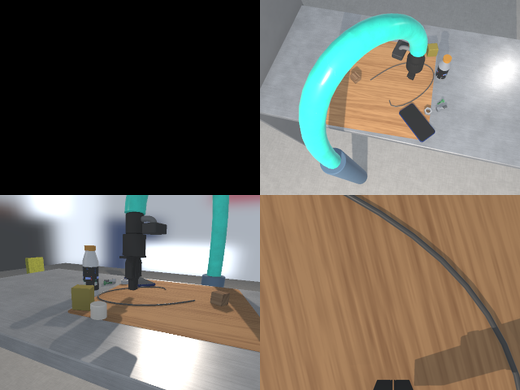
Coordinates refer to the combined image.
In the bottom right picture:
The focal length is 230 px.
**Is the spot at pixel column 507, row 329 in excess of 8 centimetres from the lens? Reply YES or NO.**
YES

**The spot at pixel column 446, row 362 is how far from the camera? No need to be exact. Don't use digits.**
sixteen centimetres

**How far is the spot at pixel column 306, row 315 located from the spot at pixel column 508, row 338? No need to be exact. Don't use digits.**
fourteen centimetres

